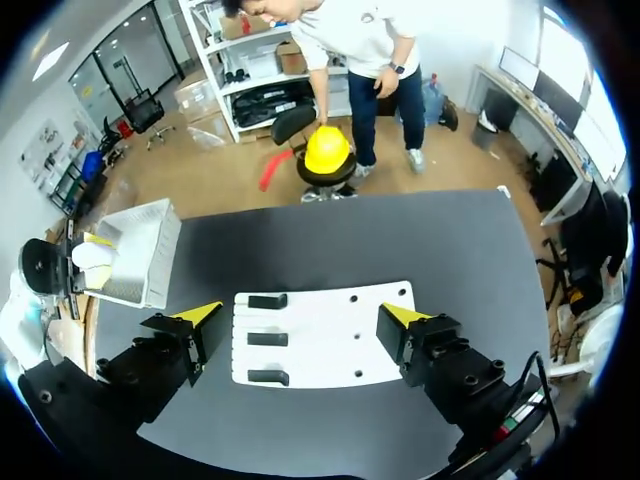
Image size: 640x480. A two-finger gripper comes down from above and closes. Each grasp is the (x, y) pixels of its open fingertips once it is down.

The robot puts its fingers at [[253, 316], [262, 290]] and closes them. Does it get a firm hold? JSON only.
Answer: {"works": true}

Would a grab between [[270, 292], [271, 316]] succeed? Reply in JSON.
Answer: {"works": true}

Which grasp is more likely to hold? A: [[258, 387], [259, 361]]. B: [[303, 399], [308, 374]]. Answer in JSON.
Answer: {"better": "A", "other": "misses"}

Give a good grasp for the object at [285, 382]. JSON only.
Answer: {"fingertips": [[270, 387], [271, 363]]}

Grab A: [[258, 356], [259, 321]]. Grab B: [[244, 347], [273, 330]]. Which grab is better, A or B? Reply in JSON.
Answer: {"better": "A", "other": "slips"}

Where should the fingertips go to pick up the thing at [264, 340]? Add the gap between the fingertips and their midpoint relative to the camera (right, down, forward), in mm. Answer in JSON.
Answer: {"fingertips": [[270, 327], [270, 352]], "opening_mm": 41, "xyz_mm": [-59, 166, 297]}

